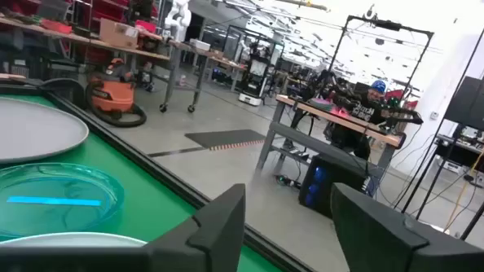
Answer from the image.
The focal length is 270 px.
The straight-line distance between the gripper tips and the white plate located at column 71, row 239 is 268 mm.
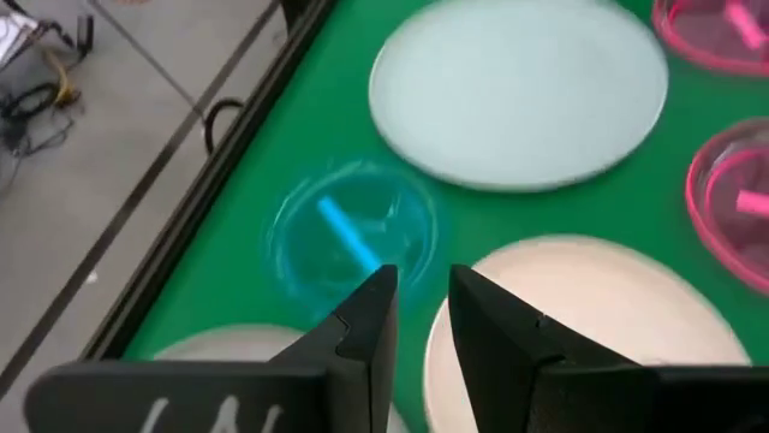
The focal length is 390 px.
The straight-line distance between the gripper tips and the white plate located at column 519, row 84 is 326 mm.
